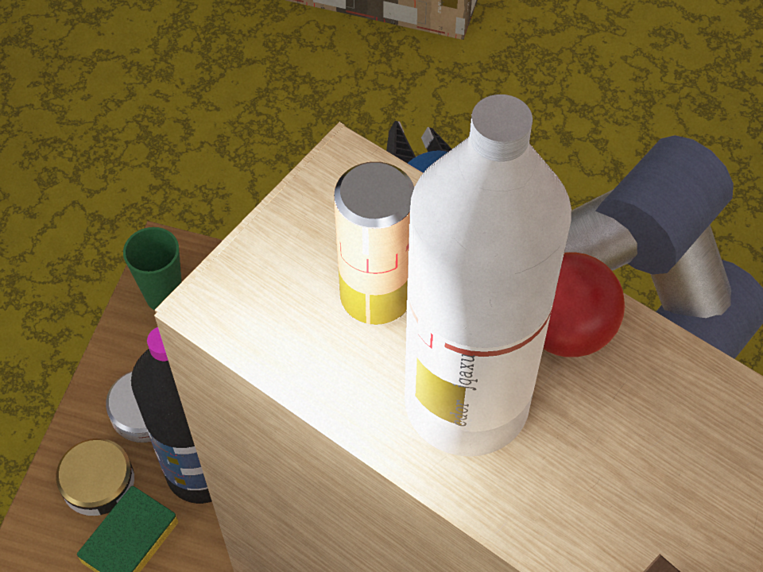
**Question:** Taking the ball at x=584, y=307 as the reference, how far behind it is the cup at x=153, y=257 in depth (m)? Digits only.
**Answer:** 0.72

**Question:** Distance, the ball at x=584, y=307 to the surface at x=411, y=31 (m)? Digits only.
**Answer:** 2.31

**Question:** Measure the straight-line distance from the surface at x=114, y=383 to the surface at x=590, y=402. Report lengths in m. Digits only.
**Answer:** 0.77

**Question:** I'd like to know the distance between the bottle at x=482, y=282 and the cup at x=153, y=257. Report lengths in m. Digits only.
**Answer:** 0.96

